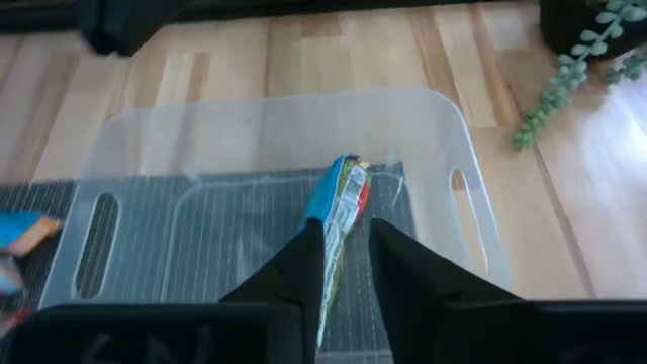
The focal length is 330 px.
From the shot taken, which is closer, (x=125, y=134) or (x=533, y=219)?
(x=533, y=219)

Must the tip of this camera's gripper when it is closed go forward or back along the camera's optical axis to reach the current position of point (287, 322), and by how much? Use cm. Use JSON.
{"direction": "back", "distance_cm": 6.4}

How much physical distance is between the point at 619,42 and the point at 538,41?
63 millimetres

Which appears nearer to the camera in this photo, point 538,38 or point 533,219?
point 533,219

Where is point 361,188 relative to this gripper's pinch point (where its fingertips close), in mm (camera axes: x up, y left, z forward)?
(13, -16, 106)

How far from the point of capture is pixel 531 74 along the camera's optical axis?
0.282m

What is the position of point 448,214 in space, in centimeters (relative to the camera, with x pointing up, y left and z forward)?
(-2.4, -8.9, 23.0)

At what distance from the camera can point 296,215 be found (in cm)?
23.5

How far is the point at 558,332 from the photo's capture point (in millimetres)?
36

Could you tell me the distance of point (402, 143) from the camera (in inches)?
10.16

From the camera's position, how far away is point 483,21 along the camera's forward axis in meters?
0.315

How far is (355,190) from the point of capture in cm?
21.3

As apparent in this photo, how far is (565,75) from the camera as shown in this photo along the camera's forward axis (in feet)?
0.831

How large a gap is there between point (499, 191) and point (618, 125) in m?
0.116

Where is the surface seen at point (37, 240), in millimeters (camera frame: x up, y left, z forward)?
(-40, 189, 218)

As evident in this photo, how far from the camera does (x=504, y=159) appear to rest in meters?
0.247

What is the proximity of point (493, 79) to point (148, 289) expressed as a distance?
1.034ft

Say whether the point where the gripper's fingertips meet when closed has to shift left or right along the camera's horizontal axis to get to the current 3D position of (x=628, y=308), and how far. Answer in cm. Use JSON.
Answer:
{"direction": "right", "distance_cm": 2.2}

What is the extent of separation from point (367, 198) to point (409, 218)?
3.5 cm

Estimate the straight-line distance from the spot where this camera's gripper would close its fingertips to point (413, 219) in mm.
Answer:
132

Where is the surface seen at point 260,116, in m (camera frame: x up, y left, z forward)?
(0.053, 0.051, 0.277)

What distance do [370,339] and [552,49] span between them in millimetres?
292

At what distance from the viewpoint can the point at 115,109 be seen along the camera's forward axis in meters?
0.290

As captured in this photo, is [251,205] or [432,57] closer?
[251,205]

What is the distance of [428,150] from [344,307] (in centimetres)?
13.3
